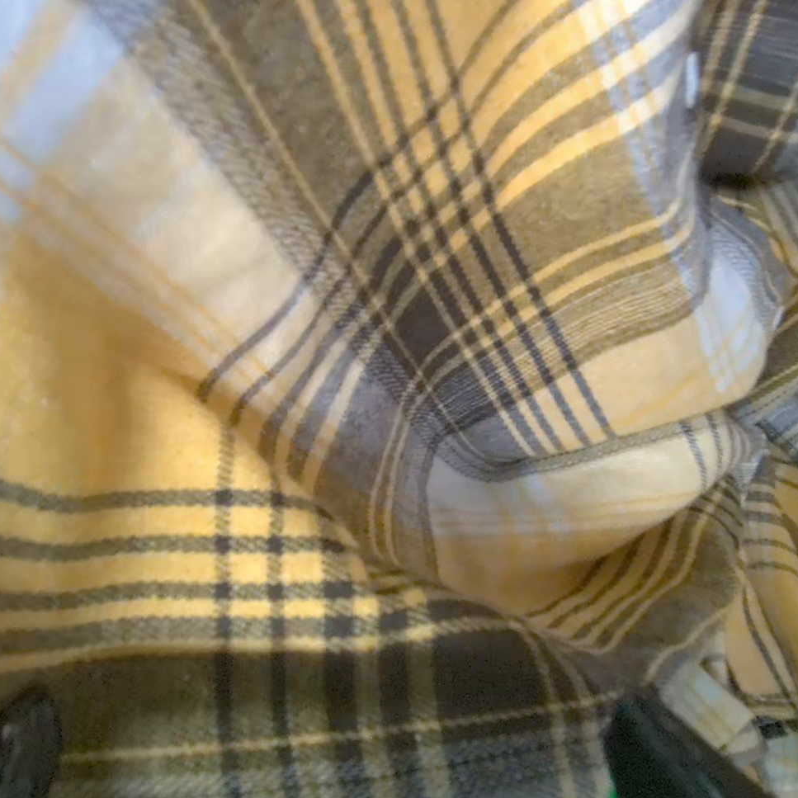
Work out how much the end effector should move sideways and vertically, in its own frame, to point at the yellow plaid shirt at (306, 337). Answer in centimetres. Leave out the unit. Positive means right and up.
(-0.6, 3.8)

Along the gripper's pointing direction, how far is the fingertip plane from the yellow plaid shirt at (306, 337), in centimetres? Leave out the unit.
7.0

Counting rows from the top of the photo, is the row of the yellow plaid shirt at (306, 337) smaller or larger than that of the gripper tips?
smaller

